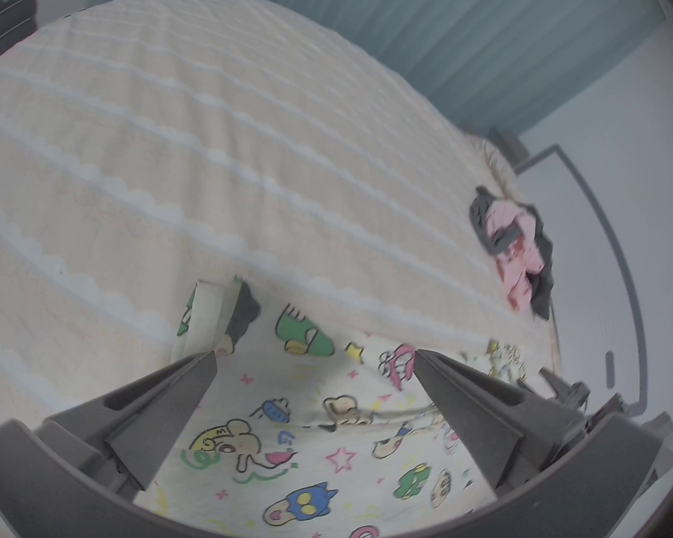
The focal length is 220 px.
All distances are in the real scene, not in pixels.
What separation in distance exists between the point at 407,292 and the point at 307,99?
32.4cm

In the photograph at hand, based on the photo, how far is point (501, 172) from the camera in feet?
2.852

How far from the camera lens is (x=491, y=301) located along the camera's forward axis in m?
0.395

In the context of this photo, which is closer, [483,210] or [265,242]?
[265,242]

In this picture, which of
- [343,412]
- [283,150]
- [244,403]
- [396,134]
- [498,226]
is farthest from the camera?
[498,226]

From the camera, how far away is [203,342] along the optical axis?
120 millimetres

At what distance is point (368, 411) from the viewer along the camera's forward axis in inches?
6.72

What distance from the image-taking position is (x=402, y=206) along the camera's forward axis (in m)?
0.311

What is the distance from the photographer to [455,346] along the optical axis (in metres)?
0.279

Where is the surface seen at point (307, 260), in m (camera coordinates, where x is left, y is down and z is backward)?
(0.025, -0.007, -0.188)

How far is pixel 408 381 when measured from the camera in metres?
0.207

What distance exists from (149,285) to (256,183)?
0.127 metres

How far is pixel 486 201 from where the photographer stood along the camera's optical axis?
515 mm

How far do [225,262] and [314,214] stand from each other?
10.1 cm

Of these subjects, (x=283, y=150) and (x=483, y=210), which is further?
(x=483, y=210)

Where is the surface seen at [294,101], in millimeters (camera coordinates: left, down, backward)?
(58, -248, -264)

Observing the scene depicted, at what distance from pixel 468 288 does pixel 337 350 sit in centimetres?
28.7

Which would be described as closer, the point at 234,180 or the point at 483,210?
the point at 234,180

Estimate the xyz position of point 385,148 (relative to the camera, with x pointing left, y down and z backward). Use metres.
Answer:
(-0.092, -0.215, -0.356)

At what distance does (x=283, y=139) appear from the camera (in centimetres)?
22.4

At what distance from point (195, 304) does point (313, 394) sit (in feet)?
0.349

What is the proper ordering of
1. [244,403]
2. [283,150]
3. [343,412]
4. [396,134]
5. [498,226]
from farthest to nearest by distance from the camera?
[498,226] → [396,134] → [283,150] → [343,412] → [244,403]

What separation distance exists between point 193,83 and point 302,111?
6.18 inches
